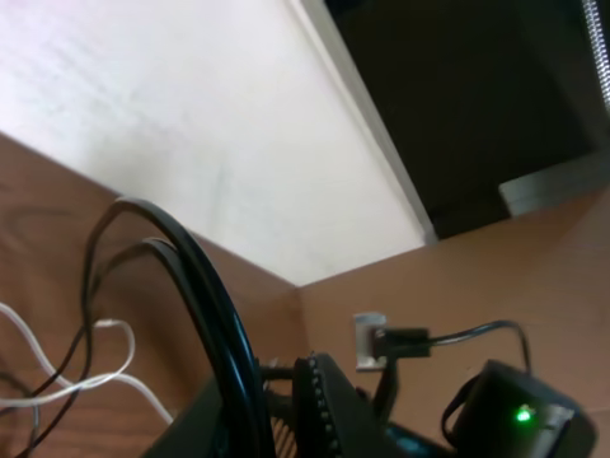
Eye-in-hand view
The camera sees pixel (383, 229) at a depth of 90.6 cm.
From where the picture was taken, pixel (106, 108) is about 45.7 cm away.
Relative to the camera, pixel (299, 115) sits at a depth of 53.2 cm.
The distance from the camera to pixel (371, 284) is 105.0 cm.
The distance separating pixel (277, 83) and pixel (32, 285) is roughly 35.6 cm.
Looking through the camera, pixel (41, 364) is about 41.3 cm away.
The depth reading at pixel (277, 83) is 47.5 cm.
